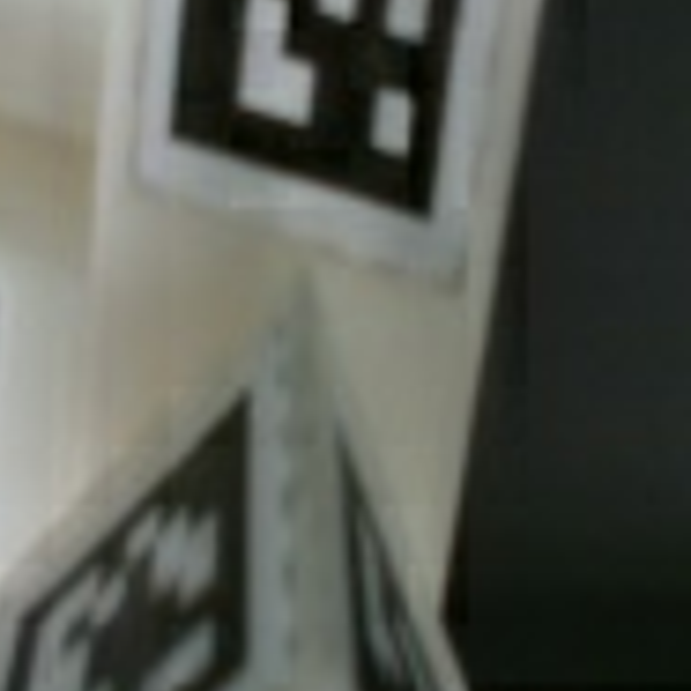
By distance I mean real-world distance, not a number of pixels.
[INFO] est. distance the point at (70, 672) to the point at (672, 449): 152 mm
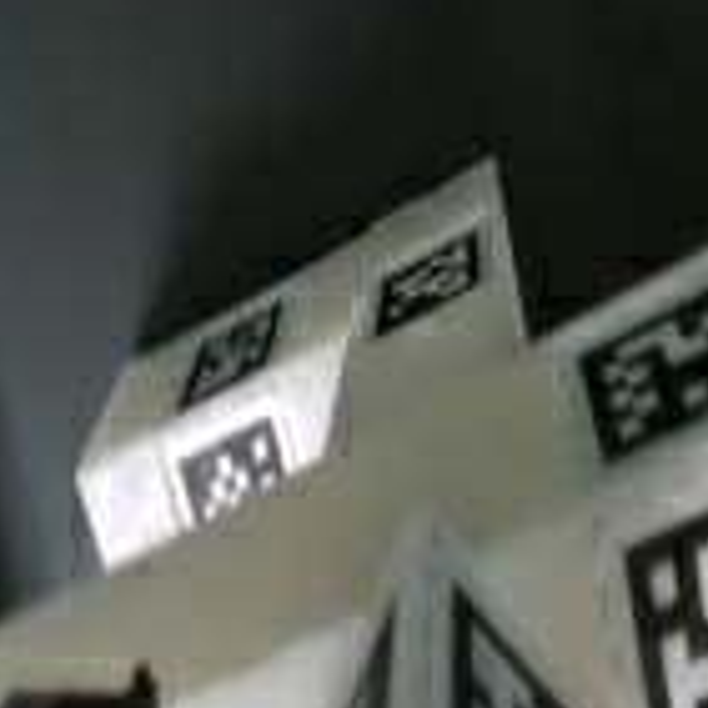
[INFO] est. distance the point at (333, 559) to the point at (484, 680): 30 mm
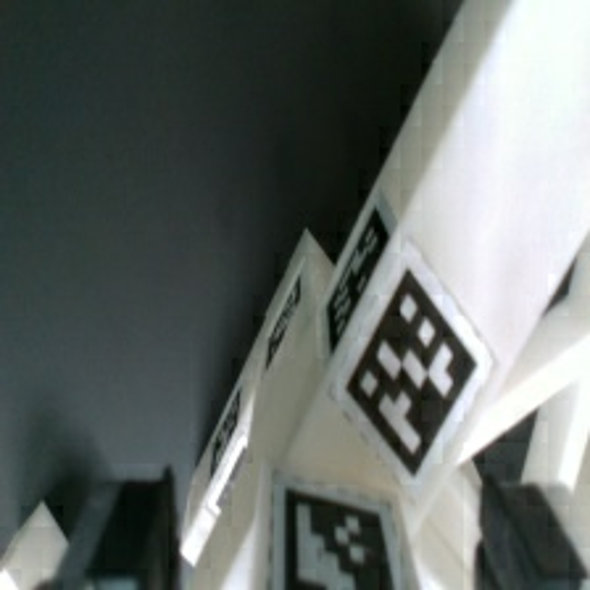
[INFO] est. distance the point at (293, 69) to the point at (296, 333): 73 mm
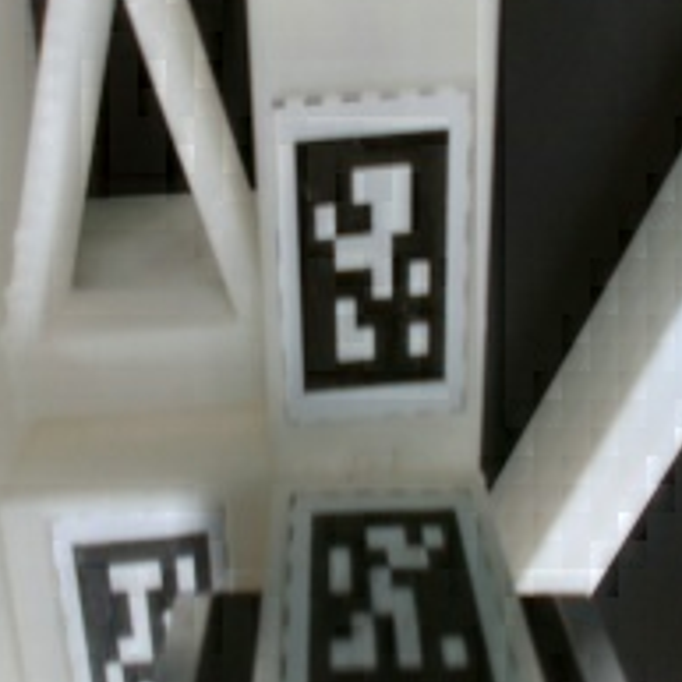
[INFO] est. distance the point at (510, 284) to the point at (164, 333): 134 mm
